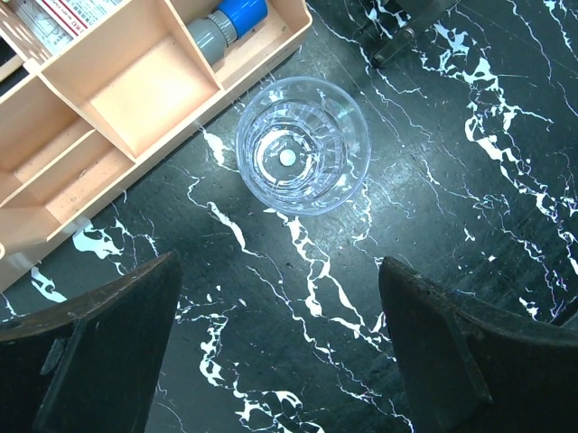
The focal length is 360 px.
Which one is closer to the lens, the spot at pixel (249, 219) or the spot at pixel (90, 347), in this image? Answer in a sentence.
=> Of the spot at pixel (249, 219) and the spot at pixel (90, 347), the shallower in depth is the spot at pixel (90, 347).
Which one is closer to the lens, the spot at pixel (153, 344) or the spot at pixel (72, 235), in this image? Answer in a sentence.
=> Of the spot at pixel (153, 344) and the spot at pixel (72, 235), the shallower in depth is the spot at pixel (153, 344).
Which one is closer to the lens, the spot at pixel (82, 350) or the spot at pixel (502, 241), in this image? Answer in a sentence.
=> Of the spot at pixel (82, 350) and the spot at pixel (502, 241), the shallower in depth is the spot at pixel (82, 350).
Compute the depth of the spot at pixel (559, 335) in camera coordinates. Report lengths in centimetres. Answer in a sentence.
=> The spot at pixel (559, 335) appears at a camera distance of 6.7 cm.
